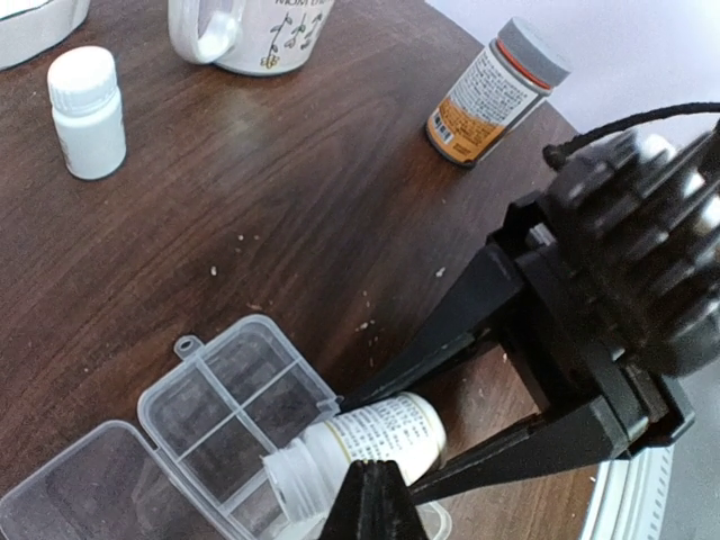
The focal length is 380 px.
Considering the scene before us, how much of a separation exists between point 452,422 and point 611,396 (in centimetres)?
10.2

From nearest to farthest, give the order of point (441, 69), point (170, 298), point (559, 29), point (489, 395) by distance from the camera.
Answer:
1. point (170, 298)
2. point (489, 395)
3. point (441, 69)
4. point (559, 29)

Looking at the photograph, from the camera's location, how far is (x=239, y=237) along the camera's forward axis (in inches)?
6.75

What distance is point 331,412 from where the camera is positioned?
146 millimetres

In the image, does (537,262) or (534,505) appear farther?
(534,505)

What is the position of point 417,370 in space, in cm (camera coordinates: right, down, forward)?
(1.6, 3.0, 12.3)

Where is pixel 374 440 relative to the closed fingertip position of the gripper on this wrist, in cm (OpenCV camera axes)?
(0.0, -0.5, 1.5)

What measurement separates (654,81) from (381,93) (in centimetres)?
41.7

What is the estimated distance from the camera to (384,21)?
1.065 ft

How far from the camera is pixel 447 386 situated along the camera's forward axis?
0.19 metres

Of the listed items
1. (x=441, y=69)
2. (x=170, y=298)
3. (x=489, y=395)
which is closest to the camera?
(x=170, y=298)

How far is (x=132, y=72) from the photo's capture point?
7.02 inches

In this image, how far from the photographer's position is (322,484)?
9.8 centimetres

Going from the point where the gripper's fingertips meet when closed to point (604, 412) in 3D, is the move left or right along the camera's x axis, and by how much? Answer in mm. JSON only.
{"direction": "right", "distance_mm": 66}

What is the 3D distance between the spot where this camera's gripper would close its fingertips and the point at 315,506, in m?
0.02

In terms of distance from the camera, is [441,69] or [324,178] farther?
[441,69]

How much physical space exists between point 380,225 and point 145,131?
143mm

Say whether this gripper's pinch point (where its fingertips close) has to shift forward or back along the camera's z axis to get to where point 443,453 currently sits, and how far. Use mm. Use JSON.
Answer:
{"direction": "forward", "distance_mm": 23}

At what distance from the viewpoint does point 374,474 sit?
84mm

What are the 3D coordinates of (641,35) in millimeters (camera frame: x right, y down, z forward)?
(357, -324, 338)

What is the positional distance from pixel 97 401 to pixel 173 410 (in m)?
0.03

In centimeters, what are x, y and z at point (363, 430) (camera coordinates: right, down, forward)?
(-0.2, 4.5, 11.0)

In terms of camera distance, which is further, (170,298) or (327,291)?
(327,291)

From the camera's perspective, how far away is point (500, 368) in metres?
0.21

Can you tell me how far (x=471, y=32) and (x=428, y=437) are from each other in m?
0.55

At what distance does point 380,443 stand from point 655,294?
0.09 metres

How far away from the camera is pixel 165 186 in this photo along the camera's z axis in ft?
0.54
